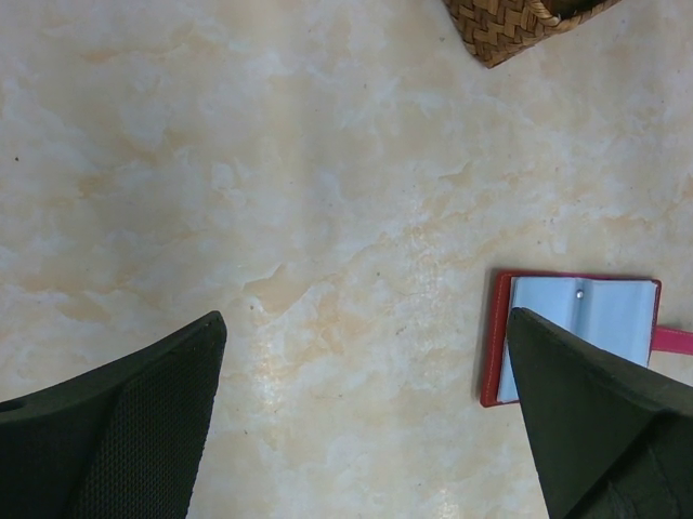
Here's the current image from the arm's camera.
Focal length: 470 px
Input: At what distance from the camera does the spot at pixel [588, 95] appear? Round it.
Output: 0.34 m
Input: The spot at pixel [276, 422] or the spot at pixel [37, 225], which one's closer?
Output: the spot at pixel [37, 225]
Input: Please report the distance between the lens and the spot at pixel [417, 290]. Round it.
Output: 0.33 m
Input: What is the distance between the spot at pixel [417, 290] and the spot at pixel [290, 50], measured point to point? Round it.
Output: 0.18 m
